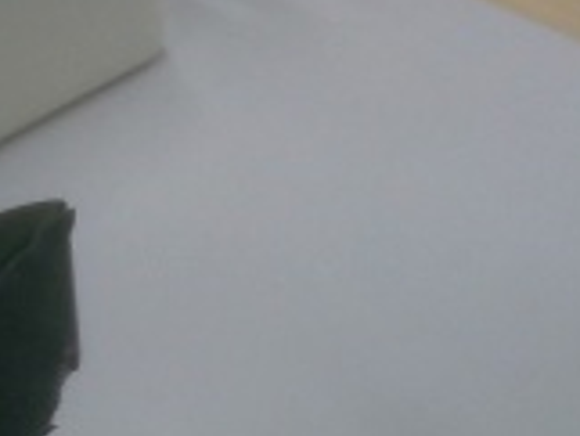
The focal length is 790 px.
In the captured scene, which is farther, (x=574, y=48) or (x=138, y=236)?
(x=574, y=48)

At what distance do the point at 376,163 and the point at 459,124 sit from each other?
44 mm

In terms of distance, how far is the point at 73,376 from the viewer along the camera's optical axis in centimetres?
25.6

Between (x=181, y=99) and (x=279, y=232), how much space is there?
0.10 metres

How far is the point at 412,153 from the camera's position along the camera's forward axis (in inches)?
12.66

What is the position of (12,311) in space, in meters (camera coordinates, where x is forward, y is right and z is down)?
(0.079, -0.028, 0.009)

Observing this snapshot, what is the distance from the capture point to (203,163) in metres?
0.33

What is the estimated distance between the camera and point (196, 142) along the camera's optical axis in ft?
1.10

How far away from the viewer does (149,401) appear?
24.8 cm

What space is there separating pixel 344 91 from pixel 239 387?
0.515 ft

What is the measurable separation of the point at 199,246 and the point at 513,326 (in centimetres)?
11.5

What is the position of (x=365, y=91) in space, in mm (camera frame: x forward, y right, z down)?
(353, 34, -57)

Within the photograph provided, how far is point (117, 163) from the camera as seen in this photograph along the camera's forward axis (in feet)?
1.08

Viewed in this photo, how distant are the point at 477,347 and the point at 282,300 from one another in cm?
6.7

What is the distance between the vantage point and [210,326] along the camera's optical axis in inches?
10.53

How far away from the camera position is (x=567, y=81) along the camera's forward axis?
348 millimetres

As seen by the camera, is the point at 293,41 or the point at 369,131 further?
the point at 293,41

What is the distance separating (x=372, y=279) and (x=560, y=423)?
0.255ft

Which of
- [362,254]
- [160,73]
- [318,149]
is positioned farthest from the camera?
[160,73]

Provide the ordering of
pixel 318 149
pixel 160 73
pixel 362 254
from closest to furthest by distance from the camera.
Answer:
pixel 362 254 < pixel 318 149 < pixel 160 73

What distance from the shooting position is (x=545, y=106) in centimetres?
33.7

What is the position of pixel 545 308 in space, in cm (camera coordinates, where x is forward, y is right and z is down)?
(26.2, 8.6, 3.0)

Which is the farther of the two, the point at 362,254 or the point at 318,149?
the point at 318,149
